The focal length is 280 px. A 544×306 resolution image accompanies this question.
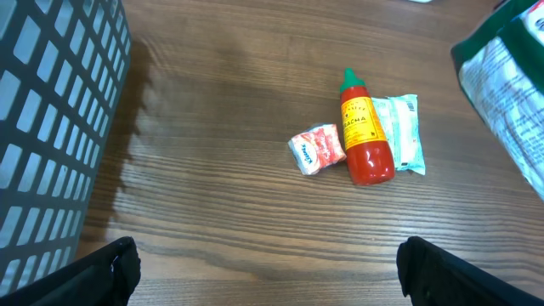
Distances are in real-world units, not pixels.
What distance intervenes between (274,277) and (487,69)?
1.052 ft

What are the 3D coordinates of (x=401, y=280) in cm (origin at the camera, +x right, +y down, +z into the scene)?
(4.7, 4.6, 10.0)

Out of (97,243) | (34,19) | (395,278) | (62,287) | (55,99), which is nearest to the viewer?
(62,287)

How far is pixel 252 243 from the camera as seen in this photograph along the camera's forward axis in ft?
1.182

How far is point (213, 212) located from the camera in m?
0.360

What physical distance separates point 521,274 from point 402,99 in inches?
12.95

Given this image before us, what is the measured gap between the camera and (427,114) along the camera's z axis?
0.462m

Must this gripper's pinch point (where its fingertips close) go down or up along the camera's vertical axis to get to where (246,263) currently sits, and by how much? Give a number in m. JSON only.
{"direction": "down", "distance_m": 0.107}

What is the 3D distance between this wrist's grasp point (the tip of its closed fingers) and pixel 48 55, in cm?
20.0

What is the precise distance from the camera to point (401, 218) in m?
0.408

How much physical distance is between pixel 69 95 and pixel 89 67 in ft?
0.130

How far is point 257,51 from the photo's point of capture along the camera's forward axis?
43.0 centimetres

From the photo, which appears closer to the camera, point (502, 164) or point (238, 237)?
point (238, 237)

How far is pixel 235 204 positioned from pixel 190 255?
83 mm

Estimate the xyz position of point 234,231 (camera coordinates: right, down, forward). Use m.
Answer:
(-0.050, 0.101, 0.359)

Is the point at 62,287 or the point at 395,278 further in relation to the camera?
the point at 395,278

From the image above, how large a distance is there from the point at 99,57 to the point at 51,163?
0.363 ft

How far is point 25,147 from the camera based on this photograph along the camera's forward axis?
7.08 inches

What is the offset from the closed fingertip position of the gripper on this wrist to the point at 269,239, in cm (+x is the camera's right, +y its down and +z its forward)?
(-0.2, 8.0, 27.0)

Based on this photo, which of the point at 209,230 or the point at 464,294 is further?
the point at 209,230

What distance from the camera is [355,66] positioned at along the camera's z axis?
18.03 inches

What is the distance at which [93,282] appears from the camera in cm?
7.3

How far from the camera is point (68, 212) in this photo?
10.39 inches

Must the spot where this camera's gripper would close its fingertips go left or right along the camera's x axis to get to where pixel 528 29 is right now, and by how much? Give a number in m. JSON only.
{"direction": "right", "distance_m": 0.196}

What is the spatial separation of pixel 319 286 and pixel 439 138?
31.1 centimetres

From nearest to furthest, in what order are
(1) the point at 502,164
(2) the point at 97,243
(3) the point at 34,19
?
(3) the point at 34,19, (2) the point at 97,243, (1) the point at 502,164

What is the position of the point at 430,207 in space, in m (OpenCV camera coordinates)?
(0.243, 0.083, 0.421)
